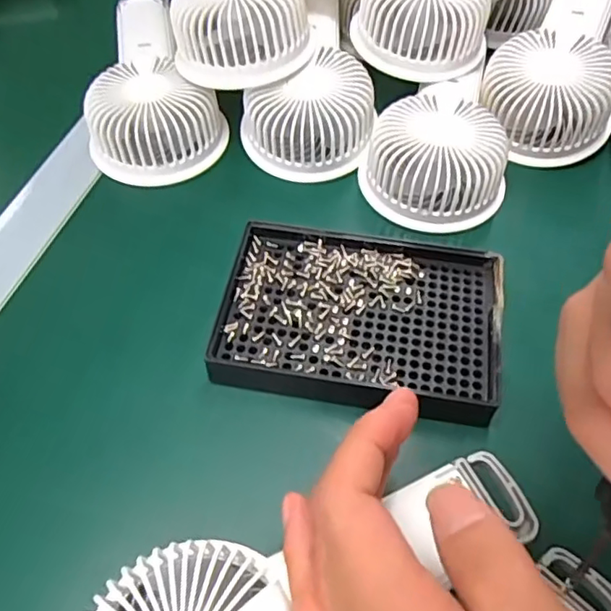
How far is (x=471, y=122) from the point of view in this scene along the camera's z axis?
0.333m

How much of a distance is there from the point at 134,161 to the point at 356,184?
139 mm

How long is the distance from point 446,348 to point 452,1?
0.215 meters

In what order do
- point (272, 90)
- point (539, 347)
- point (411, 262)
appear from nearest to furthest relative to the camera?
1. point (539, 347)
2. point (411, 262)
3. point (272, 90)

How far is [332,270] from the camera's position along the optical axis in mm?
306

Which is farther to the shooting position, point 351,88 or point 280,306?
point 351,88

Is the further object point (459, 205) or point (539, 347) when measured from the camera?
point (459, 205)

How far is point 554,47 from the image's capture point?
356mm

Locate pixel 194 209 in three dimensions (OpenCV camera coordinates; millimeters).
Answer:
(-67, -59, 347)

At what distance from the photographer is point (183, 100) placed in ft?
1.155

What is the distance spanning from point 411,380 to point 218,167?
18.8 centimetres

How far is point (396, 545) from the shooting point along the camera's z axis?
0.150m

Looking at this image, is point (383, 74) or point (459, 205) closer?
point (459, 205)

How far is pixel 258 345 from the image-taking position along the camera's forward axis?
28.3 centimetres

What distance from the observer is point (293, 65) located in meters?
0.341

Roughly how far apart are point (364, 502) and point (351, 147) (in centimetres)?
25.2

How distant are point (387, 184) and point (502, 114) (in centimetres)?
9.0

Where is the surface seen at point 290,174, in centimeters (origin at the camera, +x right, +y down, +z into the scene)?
(-1.0, -8.3, 36.1)

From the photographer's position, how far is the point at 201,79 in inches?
13.53

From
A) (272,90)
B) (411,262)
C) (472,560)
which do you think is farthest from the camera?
(272,90)

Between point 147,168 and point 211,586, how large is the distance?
9.67 inches

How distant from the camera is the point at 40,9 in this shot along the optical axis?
1.649 feet

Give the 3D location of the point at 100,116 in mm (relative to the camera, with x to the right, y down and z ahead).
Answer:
(-123, -114, 343)
